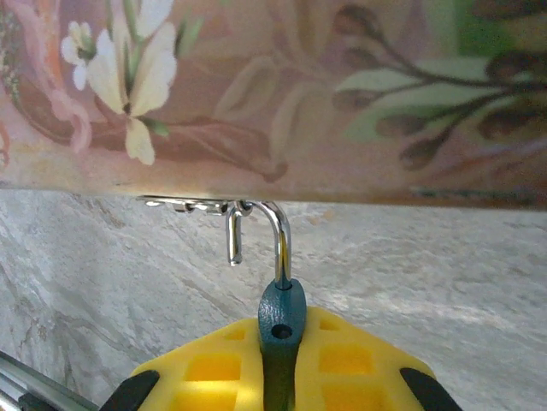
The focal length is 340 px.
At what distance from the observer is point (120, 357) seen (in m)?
0.254

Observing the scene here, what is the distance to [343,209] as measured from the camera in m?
0.132

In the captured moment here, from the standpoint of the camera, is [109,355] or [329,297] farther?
[109,355]

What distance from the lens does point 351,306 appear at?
137mm

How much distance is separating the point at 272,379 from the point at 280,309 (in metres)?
0.020

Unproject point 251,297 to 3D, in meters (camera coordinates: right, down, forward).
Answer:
(-0.012, 0.046, 0.167)

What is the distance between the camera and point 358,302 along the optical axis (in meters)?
0.135

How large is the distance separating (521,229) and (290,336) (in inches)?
3.11

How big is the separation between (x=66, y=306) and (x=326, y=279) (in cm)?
26.1

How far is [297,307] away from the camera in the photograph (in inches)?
3.17

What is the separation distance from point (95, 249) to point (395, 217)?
218mm

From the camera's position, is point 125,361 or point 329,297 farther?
point 125,361

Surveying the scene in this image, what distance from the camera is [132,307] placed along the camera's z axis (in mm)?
232

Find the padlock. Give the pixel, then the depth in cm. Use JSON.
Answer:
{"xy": [279, 318], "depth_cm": 7.7}

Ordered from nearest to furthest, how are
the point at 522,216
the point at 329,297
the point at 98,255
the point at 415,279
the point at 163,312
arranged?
1. the point at 522,216
2. the point at 415,279
3. the point at 329,297
4. the point at 163,312
5. the point at 98,255

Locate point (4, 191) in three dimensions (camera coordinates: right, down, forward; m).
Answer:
(-0.262, -0.013, 0.320)

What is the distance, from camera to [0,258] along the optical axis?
14.17 inches

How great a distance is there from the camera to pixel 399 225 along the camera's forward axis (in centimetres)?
12.1
